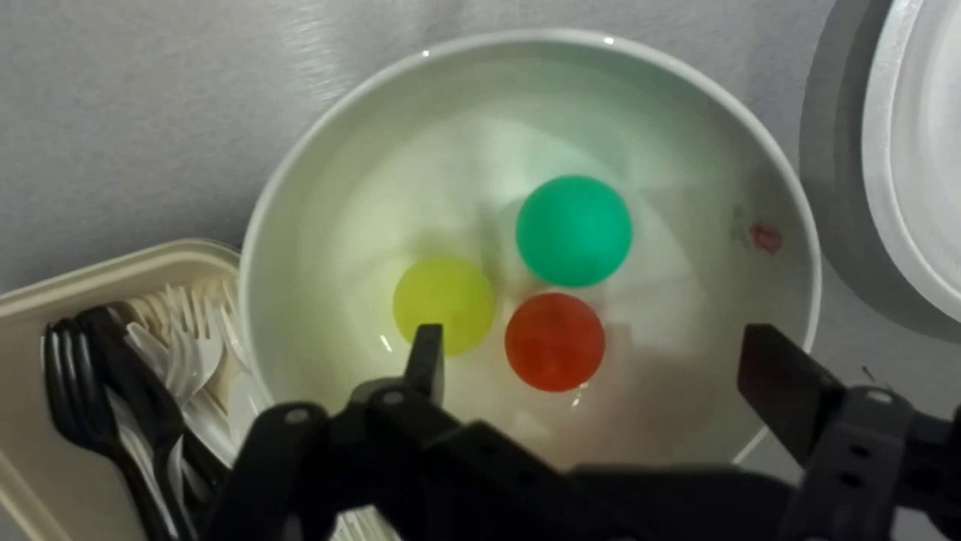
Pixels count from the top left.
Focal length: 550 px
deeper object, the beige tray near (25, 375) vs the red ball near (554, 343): The beige tray.
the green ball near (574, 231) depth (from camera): 0.193 meters.
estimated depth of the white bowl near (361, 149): 0.177 meters.
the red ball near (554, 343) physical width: 0.038 meters.
